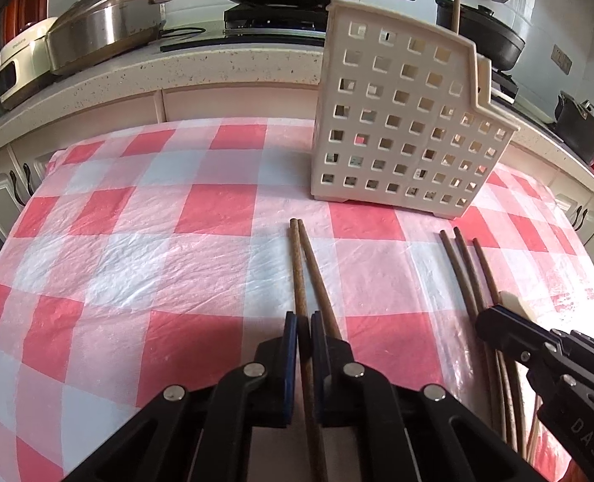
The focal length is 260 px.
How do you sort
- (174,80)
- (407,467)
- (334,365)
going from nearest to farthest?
(407,467) → (334,365) → (174,80)

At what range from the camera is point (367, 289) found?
6.08 inches

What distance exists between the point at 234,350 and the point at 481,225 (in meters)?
0.244

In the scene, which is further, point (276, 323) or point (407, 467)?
point (276, 323)

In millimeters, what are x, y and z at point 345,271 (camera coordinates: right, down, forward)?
(31, 19, 162)

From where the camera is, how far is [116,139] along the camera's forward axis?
26.6 cm

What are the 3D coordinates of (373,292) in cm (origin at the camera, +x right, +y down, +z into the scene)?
(4.7, 3.2, 15.3)

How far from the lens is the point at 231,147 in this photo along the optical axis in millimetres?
248

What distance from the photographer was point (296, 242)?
171mm

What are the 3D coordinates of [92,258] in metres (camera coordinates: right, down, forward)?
(-0.152, 0.010, 0.149)

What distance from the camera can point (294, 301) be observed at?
145 millimetres

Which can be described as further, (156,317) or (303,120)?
(303,120)

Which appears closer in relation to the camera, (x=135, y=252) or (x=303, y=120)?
(x=135, y=252)

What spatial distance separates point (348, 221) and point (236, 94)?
0.210 m

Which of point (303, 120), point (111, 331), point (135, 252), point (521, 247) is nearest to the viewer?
point (111, 331)

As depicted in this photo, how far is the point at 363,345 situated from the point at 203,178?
181 mm

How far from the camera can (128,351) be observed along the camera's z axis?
11.3 cm

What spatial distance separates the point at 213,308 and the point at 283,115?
253mm

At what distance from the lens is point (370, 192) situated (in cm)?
19.3

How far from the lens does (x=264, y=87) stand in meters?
0.264

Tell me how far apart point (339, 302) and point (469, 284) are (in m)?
0.106

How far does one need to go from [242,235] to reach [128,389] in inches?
4.82

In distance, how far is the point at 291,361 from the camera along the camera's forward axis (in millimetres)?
86
